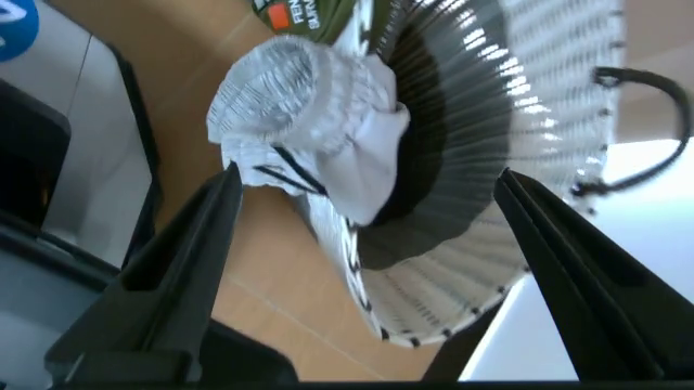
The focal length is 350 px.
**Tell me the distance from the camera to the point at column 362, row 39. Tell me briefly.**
242 millimetres, roughly.

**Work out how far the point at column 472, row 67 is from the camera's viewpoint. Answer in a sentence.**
Its depth is about 585 millimetres.

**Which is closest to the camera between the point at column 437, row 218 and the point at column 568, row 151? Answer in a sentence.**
The nearer one is the point at column 568, row 151.

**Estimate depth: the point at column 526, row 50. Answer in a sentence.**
The depth is 495 millimetres.

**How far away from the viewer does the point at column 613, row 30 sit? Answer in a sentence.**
The camera is 395 millimetres from the point at column 613, row 30.

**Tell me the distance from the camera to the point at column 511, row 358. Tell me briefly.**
About 740 millimetres from the camera.

